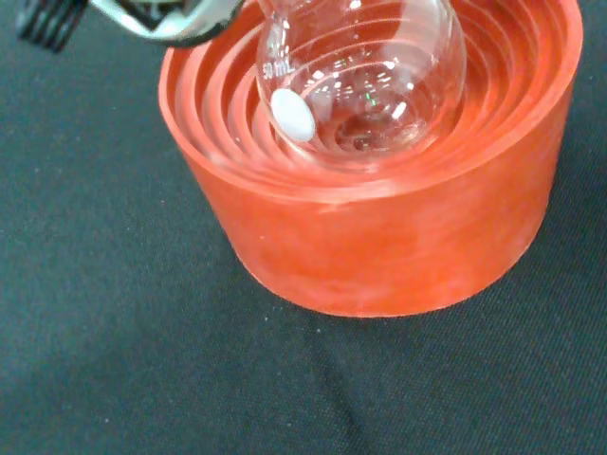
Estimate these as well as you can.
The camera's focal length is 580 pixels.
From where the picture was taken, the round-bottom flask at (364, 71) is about 13.1 centimetres away.
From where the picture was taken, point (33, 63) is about 24.6 centimetres away.
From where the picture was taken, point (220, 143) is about 13.4 centimetres away.
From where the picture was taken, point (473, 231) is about 12.2 centimetres away.
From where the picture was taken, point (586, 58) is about 18.6 centimetres away.
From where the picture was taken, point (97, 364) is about 15.3 centimetres away.
